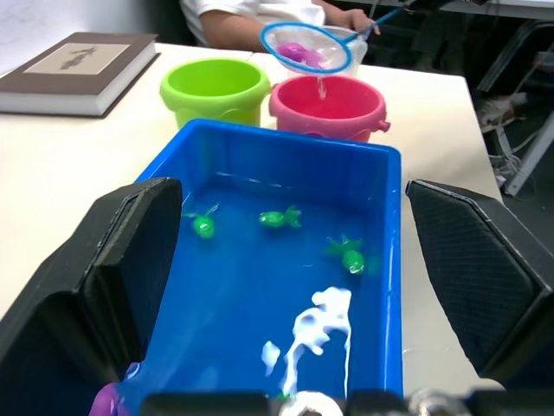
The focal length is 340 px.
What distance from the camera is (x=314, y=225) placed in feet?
1.03

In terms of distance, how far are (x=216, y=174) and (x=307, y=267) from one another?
141 mm

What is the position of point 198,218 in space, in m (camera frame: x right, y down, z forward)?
(-0.071, 0.012, 0.310)

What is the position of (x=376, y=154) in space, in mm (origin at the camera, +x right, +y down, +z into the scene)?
(87, -44, 296)

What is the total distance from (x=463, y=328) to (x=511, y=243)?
0.97 inches

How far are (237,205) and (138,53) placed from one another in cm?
41.2

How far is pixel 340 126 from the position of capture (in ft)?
1.03

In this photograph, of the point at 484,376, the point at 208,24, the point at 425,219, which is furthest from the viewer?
the point at 208,24

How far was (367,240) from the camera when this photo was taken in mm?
291

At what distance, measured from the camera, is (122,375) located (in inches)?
2.72

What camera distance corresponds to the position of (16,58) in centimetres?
63.8

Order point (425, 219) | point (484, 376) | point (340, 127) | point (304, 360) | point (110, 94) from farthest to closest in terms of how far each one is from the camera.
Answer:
point (110, 94)
point (340, 127)
point (304, 360)
point (425, 219)
point (484, 376)

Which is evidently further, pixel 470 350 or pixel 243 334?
pixel 243 334

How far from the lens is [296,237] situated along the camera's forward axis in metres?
0.30

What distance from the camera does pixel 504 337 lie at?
0.203ft

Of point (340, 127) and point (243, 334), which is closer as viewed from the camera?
point (243, 334)

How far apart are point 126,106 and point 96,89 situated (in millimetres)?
54

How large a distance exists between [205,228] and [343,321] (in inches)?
5.52

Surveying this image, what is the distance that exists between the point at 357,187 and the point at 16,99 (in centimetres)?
49.3

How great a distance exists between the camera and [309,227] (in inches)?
12.30

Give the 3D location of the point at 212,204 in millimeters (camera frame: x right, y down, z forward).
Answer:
(-63, -2, 336)

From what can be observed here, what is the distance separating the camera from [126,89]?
0.56 metres

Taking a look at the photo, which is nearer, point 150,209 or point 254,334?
point 150,209
